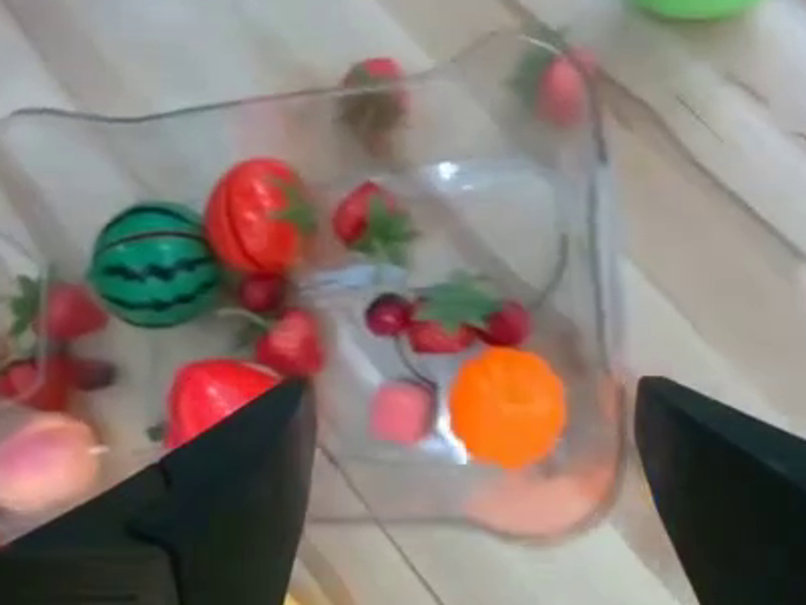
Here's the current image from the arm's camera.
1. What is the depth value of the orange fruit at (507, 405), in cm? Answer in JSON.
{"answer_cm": 27.5}
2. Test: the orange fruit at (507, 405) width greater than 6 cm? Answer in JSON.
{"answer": false}
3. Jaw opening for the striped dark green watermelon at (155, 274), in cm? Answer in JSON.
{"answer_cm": 5.5}
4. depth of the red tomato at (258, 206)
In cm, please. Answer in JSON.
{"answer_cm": 29.5}
